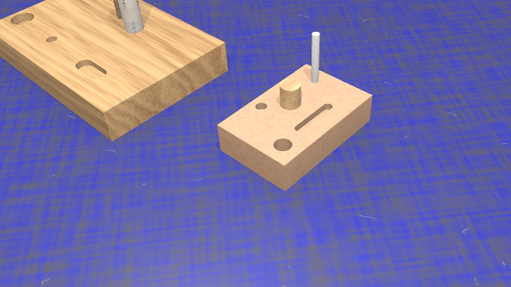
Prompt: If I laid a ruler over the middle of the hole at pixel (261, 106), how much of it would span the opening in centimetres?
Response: 1 cm

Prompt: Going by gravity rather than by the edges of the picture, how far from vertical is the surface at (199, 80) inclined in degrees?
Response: 0°

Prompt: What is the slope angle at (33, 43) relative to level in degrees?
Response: 0°

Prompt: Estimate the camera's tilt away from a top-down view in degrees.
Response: 48°

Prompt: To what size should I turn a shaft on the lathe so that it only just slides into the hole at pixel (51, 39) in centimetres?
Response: 1 cm

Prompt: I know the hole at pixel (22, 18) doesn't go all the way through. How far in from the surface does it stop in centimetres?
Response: 1 cm

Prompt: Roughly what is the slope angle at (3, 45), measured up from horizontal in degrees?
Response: 89°

